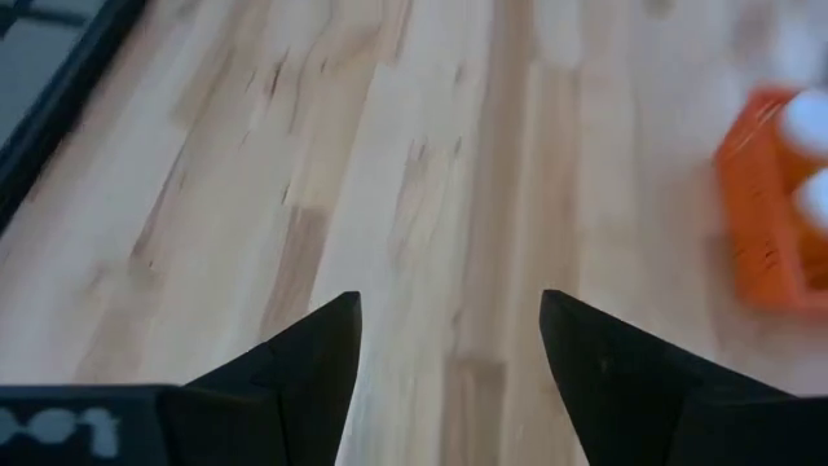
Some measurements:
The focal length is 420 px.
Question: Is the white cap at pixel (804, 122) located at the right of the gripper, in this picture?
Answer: yes

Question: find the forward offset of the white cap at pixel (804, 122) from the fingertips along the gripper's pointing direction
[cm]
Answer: 16.9

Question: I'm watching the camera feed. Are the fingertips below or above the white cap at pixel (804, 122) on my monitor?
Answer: below

